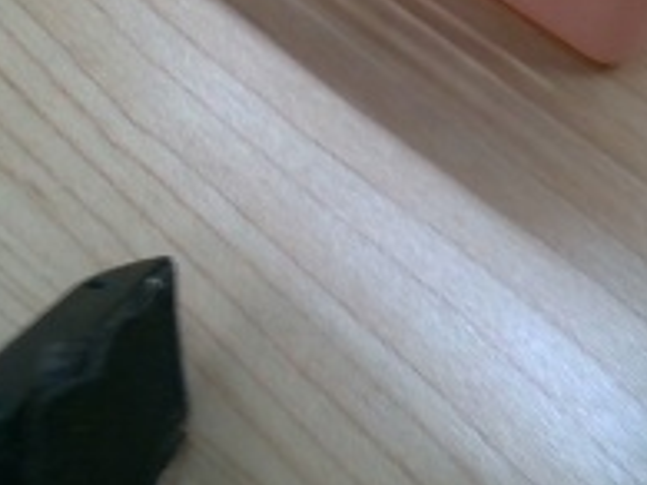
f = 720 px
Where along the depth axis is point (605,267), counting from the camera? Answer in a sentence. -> Measured from the camera, point (605,267) is 10.4cm away.
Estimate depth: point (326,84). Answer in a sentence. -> The range from the camera to point (326,84) is 12.0cm.
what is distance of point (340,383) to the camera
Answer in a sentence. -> Point (340,383) appears at a camera distance of 10.3cm.
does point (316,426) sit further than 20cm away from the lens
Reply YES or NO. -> NO
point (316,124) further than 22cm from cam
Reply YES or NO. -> NO
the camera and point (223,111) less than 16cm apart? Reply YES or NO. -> YES
